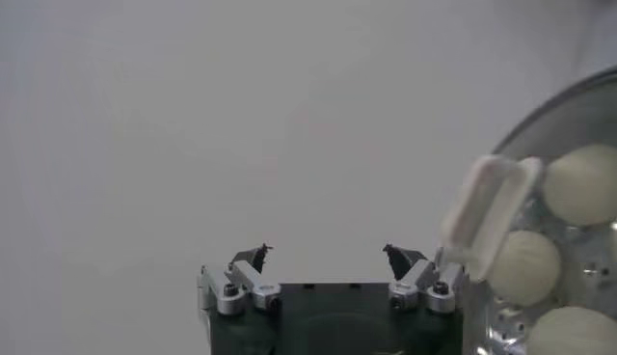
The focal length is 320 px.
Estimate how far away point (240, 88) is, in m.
0.620
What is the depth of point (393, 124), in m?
0.657
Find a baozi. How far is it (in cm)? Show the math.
Pixel: (524, 265)
Endpoints: (510, 302), (544, 236)
Size in the image = sqrt((544 - 510)^2 + (302 - 236)^2) = 74 px
Actual size: about 7.5 cm
Depth = focal length * actual size / size in the image = 320 * 7.5 / 74 = 32.4 cm
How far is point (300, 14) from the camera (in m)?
0.661
